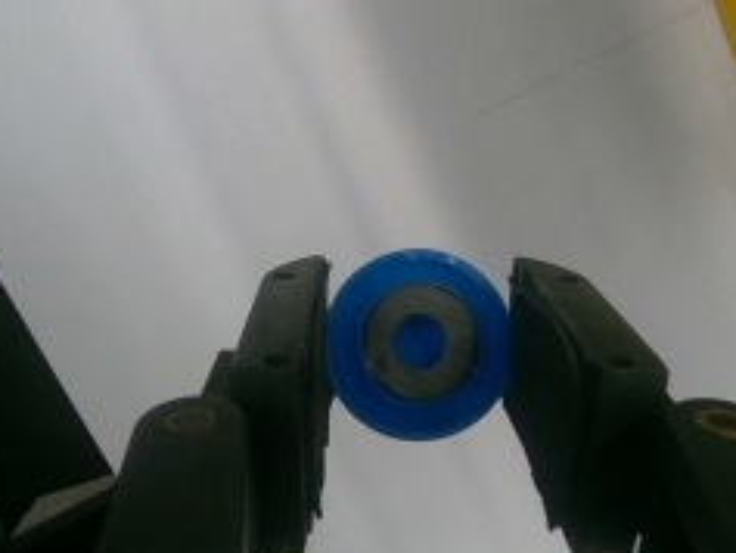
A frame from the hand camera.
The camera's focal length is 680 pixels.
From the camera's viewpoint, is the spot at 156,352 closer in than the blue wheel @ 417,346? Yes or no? No
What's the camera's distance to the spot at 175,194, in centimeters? About 28.6 cm
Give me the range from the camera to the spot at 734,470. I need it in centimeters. About 6.4 cm
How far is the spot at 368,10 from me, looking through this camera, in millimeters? About 279 mm
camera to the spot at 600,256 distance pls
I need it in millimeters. About 301 mm
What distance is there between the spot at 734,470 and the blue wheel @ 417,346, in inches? About 1.5 in
